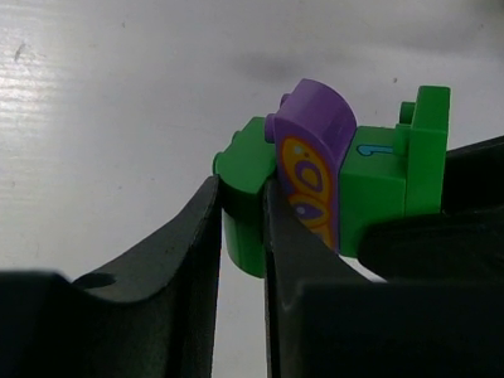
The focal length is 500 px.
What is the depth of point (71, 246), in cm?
27.7
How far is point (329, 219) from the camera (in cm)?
15.0
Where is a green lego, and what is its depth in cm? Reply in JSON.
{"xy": [246, 164], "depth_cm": 15.3}
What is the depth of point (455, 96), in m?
0.32
